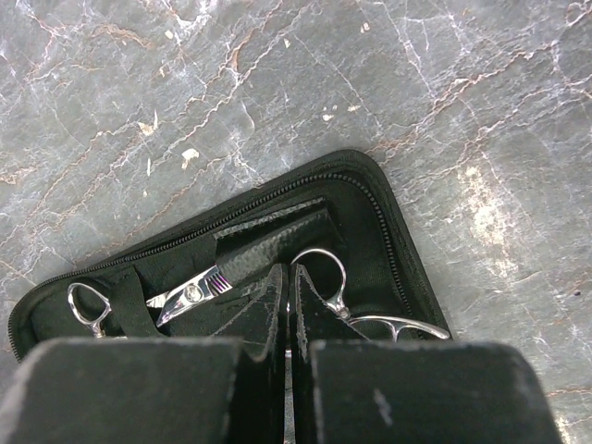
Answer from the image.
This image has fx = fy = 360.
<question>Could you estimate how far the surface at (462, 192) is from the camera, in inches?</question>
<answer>I'd say 5.3 inches.</answer>
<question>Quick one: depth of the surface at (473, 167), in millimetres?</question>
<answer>Estimated at 133 millimetres.</answer>
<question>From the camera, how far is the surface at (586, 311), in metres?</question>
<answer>0.132 metres.</answer>
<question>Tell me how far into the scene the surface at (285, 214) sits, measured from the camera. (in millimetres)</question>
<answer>Around 152 millimetres.</answer>
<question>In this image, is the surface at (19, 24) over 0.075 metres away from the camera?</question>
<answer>Yes.</answer>
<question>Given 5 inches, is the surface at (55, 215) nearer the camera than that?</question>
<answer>No.</answer>
